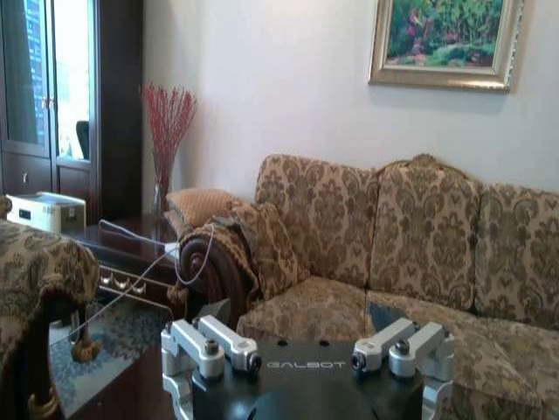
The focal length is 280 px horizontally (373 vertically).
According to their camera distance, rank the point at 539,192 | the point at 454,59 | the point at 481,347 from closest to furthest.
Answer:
the point at 481,347 → the point at 539,192 → the point at 454,59

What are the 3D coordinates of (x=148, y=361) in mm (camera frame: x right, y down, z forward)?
(-371, 306, 771)

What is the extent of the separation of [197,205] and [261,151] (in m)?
0.60

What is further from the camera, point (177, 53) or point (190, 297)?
point (177, 53)

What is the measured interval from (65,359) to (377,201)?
1.87m

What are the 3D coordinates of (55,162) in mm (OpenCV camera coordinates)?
(-1724, -286, 2129)

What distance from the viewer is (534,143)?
1.66 meters

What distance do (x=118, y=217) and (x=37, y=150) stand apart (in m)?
0.71

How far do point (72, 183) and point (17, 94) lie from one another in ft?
2.42

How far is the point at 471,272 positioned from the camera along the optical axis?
1494 millimetres

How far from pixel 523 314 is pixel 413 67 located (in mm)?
1197

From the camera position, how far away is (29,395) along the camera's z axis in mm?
888

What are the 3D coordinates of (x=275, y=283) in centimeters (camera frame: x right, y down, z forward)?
(-3.6, 25.2, 135.1)

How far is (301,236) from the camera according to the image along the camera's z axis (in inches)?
67.22

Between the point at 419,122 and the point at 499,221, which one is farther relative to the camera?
the point at 419,122

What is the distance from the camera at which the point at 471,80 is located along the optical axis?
170.9cm

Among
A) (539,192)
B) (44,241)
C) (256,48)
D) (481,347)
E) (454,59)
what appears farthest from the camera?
(256,48)

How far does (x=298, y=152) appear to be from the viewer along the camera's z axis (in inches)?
80.29

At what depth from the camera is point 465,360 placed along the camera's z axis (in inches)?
40.74

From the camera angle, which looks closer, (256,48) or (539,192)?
(539,192)

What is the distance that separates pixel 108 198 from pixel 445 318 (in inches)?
89.13

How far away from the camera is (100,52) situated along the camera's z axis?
6.349 ft

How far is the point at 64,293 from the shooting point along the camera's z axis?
0.92m
